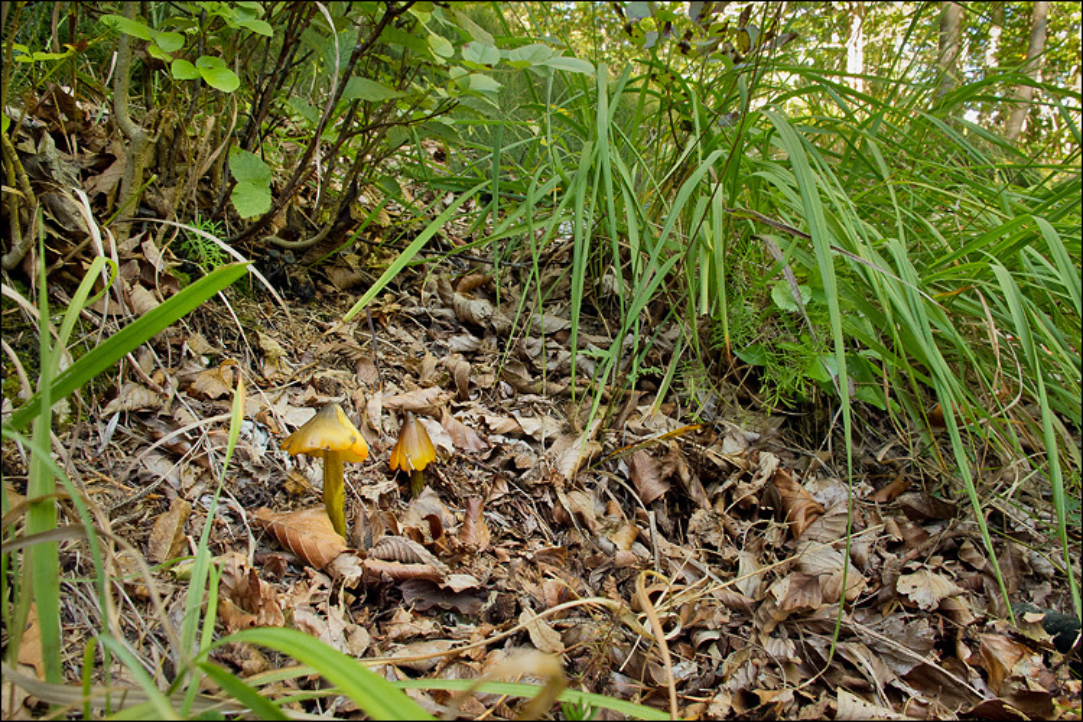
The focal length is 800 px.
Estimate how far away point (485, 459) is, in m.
0.529
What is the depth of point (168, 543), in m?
0.384
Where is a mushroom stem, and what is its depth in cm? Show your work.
Location: (335, 491)
Opposite edges: (331, 451), (342, 537)
Span in the image = √((342 - 331)² + (537 - 451)²) = 87 px
Actual span ≈ 4.5 cm
Depth = focal length × actual span / span in the image = 800 × 4.5 / 87 = 41.4 cm
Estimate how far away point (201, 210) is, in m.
0.545
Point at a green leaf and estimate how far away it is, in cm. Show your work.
Location: (130, 338)
Opposite edges: (9, 422), (246, 266)
Span in the image = √((246 - 9)² + (422 - 266)²) = 284 px
Actual span ≈ 10.5 cm
Depth = focal length × actual span / span in the image = 800 × 10.5 / 284 = 29.6 cm
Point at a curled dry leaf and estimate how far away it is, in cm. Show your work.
Location: (303, 533)
Opposite edges: (256, 511), (344, 550)
Span in the image = √((344 - 256)² + (550 - 511)²) = 96 px
Actual span ≈ 5.0 cm
Depth = focal length × actual span / span in the image = 800 × 5.0 / 96 = 41.7 cm
